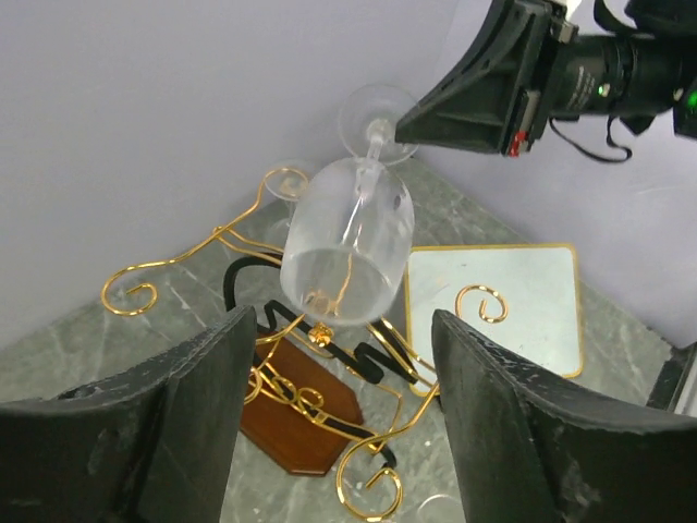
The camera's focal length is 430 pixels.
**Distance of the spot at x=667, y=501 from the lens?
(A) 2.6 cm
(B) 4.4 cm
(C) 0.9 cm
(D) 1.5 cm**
B

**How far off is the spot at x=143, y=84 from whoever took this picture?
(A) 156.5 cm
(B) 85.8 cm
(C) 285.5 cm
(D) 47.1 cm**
D

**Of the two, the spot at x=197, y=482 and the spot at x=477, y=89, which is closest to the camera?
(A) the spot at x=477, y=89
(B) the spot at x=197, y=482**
B

